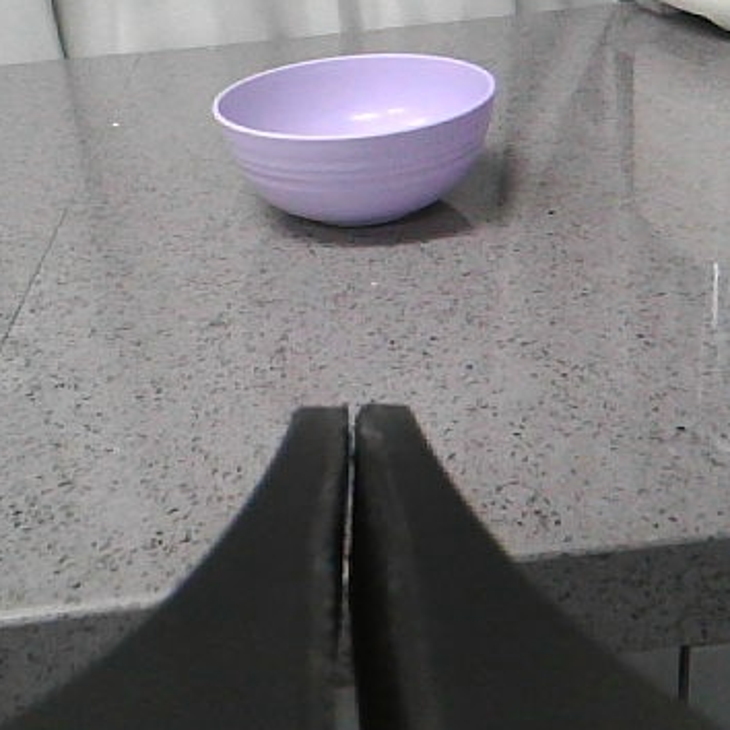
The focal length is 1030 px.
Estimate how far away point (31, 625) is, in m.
0.27
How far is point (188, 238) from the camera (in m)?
0.49
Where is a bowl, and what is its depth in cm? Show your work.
Location: (351, 139)
Edges: (234, 154), (486, 126)
Size in pixels = √((486 - 234)² + (154 - 126)²) = 254 px
Actual size ≈ 11.2 cm
Depth = focal length · actual size / size in pixels = 1030 · 11.2 / 254 = 45.4 cm
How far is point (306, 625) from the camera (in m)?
0.07
